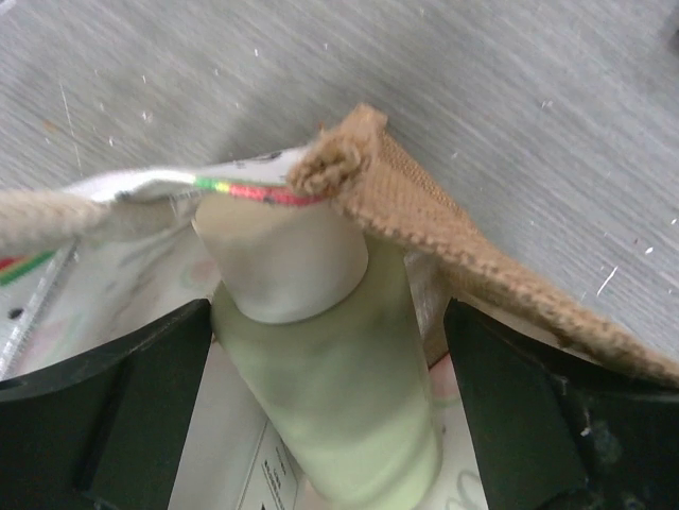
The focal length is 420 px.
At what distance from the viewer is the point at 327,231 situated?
0.363 ft

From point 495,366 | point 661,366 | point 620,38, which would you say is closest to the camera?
point 661,366

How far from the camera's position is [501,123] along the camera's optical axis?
198mm

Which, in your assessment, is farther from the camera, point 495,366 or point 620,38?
point 620,38

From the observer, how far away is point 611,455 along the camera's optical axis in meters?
0.06

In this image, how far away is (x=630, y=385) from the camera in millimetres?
74

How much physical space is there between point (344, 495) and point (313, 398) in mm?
60

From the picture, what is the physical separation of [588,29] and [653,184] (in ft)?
0.27

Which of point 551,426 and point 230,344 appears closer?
point 551,426

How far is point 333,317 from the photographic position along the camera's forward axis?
0.12 meters

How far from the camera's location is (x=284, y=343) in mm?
123

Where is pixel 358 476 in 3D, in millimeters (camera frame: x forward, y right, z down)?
(157, 9, 82)

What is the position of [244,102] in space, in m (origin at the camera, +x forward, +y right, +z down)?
(0.200, -0.043, -0.076)

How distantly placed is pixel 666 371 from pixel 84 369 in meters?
0.11

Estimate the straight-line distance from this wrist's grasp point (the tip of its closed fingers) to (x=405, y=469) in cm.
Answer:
7.5

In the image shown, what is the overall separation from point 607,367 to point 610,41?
0.17 m

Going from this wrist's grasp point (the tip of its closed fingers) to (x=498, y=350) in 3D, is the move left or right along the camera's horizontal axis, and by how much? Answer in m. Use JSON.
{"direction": "right", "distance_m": 0.043}

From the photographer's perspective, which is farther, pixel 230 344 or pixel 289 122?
pixel 289 122

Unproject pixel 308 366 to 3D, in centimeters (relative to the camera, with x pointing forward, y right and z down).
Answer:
(12.5, -0.8, 3.2)

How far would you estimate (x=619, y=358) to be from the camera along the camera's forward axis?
0.260 feet

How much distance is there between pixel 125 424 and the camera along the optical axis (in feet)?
0.29

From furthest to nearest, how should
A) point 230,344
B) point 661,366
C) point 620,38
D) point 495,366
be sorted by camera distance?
point 620,38 > point 230,344 > point 495,366 > point 661,366

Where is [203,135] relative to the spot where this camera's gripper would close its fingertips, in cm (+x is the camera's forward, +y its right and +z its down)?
(5.6, -6.2, -7.9)

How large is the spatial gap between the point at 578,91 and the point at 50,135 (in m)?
0.26

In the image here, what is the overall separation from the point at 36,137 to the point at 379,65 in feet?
0.57

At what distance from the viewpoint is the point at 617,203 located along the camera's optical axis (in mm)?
206

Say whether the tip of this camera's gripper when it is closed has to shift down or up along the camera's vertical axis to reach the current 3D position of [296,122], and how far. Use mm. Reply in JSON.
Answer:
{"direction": "up", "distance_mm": 84}
